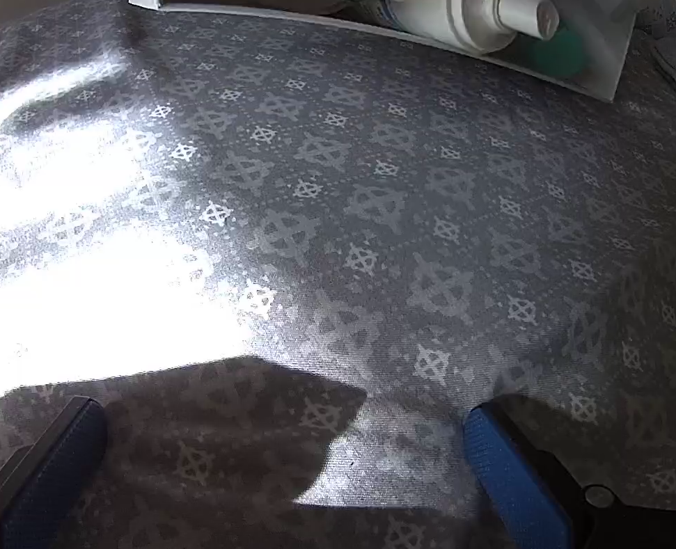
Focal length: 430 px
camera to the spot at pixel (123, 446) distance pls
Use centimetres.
9.7 cm.

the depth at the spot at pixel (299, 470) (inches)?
4.0 in.

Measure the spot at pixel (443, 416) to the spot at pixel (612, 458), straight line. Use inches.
2.6 in.

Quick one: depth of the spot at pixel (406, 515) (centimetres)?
9.8 cm.

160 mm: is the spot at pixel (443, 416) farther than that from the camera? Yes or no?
No.

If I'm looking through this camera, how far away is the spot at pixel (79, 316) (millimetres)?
119 mm.

